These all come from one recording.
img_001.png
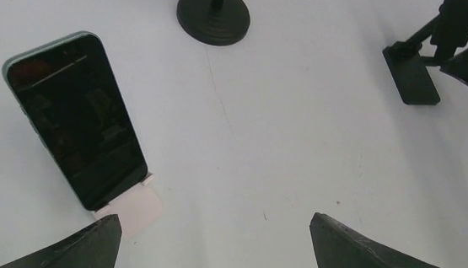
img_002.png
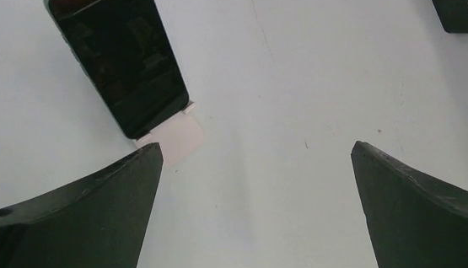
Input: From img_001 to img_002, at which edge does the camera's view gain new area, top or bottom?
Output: bottom
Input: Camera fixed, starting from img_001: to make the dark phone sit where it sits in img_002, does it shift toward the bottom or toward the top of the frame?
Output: toward the top
